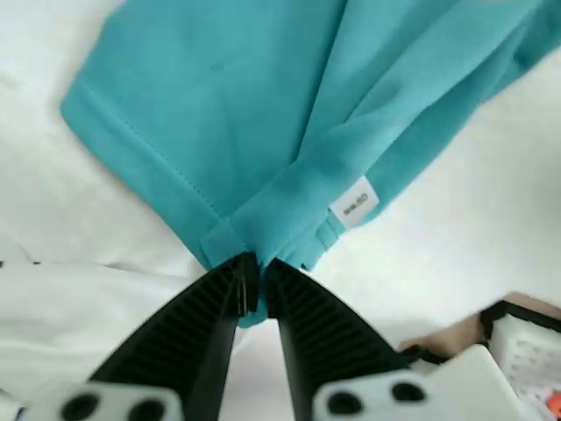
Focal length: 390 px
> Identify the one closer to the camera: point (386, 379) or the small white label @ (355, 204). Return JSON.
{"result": "point (386, 379)"}
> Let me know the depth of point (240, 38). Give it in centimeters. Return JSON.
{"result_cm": 15.8}
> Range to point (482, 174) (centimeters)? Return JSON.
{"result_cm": 18.6}
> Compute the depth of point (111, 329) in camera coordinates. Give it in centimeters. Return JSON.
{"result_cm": 19.3}
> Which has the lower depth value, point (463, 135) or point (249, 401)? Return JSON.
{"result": "point (463, 135)"}
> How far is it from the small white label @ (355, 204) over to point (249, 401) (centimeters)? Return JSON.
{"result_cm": 15.2}
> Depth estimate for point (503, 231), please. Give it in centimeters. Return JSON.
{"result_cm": 20.0}
